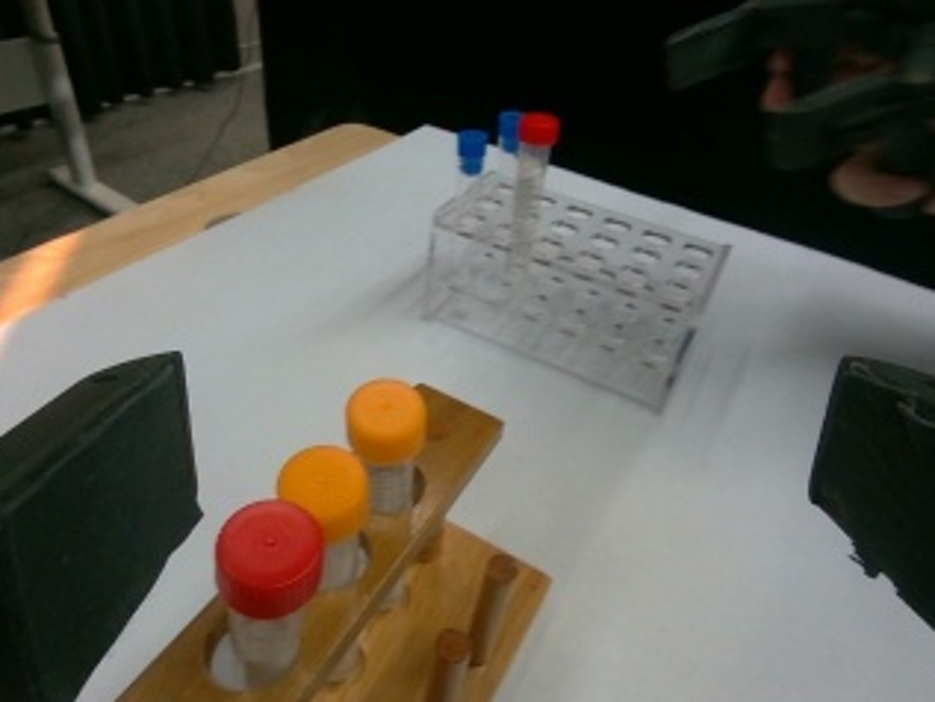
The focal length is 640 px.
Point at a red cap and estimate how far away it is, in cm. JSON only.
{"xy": [269, 538], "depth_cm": 12.5}
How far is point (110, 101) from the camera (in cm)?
217.4
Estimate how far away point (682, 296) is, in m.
0.329
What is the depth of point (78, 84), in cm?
204.2
